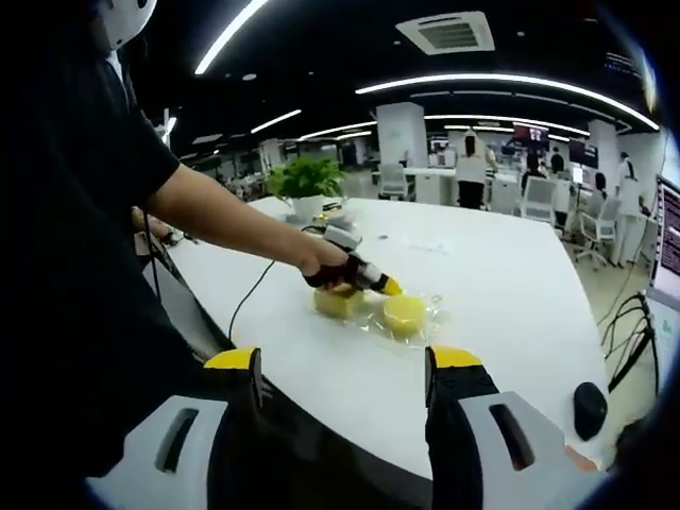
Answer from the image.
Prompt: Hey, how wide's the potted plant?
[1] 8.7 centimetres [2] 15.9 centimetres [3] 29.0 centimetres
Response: 3

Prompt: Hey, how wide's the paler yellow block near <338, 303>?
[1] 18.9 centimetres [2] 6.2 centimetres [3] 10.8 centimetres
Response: 2

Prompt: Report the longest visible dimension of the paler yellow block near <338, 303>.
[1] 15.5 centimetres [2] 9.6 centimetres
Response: 2

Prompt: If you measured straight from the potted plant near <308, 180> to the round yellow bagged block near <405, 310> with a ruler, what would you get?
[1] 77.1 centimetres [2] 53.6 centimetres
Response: 1

